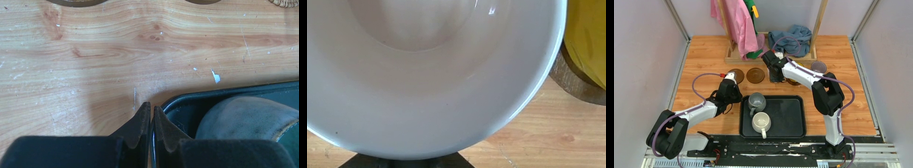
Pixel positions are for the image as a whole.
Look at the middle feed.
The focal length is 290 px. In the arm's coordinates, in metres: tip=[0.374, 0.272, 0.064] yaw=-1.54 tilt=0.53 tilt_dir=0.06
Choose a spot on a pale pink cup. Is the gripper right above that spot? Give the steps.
Pale pink cup: at (392, 27)
Going straight down, the gripper lands at: (414, 129)
Error right in the image ≈ -0.011 m
Error up in the image ≈ 0.050 m
Image right, in the arm's axes = (cos(yaw), sin(yaw)) = (cos(-1.54), sin(-1.54)) = (0.031, -1.000)
Image up, in the arm's axes = (-sin(yaw), cos(yaw)) = (1.000, 0.031)
Move = error right × image right + error up × image up = -0.011 × (0.031, -1.000) + 0.050 × (1.000, 0.031) = (0.050, 0.013) m
New position = tip + move = (0.374, 0.272) + (0.050, 0.013) = (0.424, 0.285) m
Distance to move = √(0.050² + 0.013²) = 0.052 m
Lined up (within 0.02 m)? 0.052 ≥ 0.02, so no
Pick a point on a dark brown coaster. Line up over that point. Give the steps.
Dark brown coaster: at (573, 75)
Going straight down, the gripper lands at: (414, 129)
Error right in the image ≈ 0.095 m
Error up in the image ≈ 0.019 m
Image right, in the arm's axes = (cos(yaw), sin(yaw)) = (cos(-1.54), sin(-1.54)) = (0.031, -1.000)
Image up, in the arm's axes = (-sin(yaw), cos(yaw)) = (1.000, 0.031)
Move = error right × image right + error up × image up = 0.095 × (0.031, -1.000) + 0.019 × (1.000, 0.031) = (0.022, -0.094) m
New position = tip + move = (0.374, 0.272) + (0.022, -0.094) = (0.396, 0.178) m
Distance to move = √(0.022² + (-0.094)²) = 0.097 m
Lined up to begin with (within 0.02 m)? 0.097 ≥ 0.02, so no
